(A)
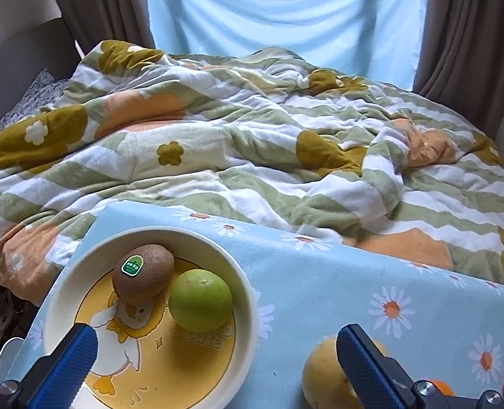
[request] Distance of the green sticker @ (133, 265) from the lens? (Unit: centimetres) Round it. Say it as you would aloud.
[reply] Twenty-three centimetres.
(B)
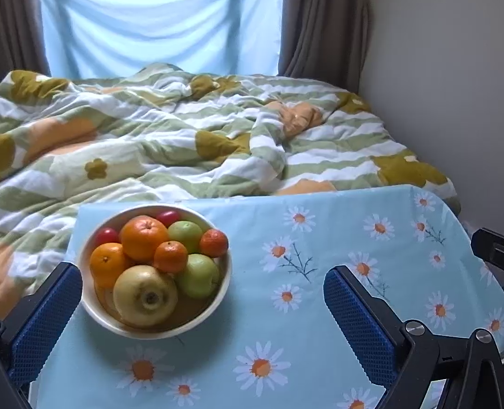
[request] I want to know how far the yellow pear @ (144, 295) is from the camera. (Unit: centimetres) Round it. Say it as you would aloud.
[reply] Twenty-seven centimetres.
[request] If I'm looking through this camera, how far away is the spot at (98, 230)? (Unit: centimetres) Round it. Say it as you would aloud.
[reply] Thirty-five centimetres.
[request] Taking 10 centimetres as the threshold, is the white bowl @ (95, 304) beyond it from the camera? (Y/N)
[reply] Y.
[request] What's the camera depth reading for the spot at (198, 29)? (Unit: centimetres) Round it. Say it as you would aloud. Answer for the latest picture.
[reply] One hundred thirty centimetres.
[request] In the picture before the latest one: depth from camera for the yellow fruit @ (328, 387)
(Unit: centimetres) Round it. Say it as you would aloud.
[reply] Sixteen centimetres.
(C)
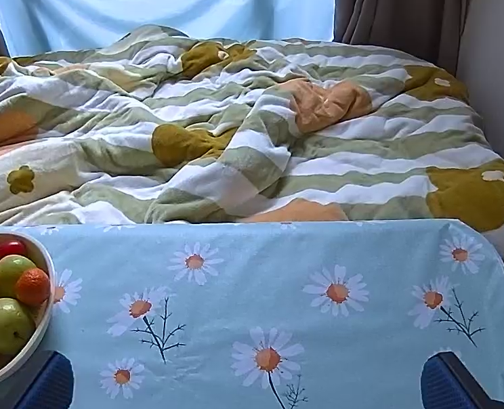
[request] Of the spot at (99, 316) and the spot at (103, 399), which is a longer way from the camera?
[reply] The spot at (99, 316).
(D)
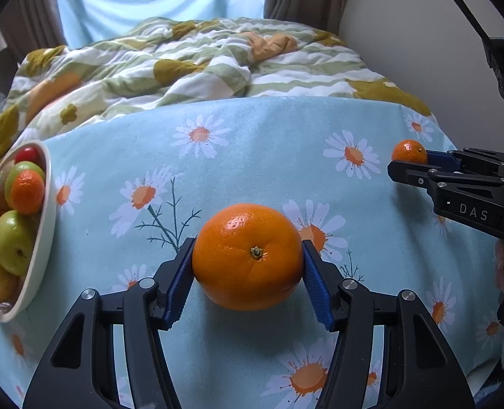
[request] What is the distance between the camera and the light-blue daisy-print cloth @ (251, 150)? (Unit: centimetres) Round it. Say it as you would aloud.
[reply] Eighteen centimetres.
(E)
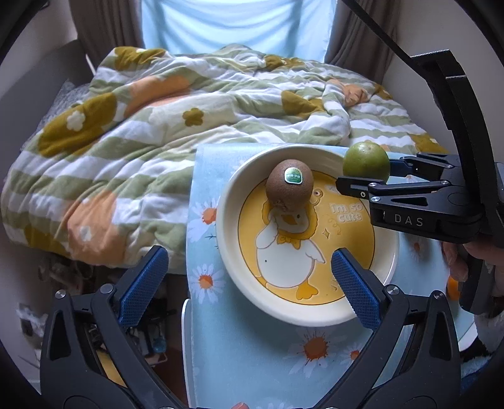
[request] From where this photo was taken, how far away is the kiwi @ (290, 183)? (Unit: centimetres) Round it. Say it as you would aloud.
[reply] Nineteen centimetres.
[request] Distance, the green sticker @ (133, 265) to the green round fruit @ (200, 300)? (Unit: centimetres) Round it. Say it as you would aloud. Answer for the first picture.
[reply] Seven centimetres.
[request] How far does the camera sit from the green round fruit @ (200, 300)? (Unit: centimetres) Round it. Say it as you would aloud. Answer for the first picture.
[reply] Twenty-one centimetres.
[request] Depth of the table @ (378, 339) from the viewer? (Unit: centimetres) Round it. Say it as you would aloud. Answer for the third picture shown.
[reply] Thirty-five centimetres.
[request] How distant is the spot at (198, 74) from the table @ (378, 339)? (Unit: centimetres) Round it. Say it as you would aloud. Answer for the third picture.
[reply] Ninety-six centimetres.
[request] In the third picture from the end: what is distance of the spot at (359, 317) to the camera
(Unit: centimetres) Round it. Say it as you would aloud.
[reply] Thirty-seven centimetres.
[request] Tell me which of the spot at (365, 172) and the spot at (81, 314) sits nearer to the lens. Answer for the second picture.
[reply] The spot at (81, 314).
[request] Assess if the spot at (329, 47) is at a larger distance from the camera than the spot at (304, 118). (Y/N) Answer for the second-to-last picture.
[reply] Y.
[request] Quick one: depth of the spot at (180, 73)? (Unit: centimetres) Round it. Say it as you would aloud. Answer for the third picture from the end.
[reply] One hundred fourteen centimetres.
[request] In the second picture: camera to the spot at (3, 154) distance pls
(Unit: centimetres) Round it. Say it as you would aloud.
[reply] Sixty-one centimetres.
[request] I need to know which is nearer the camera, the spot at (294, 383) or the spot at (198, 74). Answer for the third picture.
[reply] The spot at (294, 383).
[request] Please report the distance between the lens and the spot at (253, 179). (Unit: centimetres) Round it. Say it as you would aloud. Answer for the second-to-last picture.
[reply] Sixteen centimetres.
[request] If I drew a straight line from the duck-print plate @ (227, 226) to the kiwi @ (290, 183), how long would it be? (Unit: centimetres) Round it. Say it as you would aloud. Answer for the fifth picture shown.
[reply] Seven centimetres.
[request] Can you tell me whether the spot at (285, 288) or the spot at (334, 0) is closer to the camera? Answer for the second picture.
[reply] The spot at (285, 288).
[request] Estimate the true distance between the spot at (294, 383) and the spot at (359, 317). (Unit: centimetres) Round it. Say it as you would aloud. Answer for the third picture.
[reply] Nine centimetres.
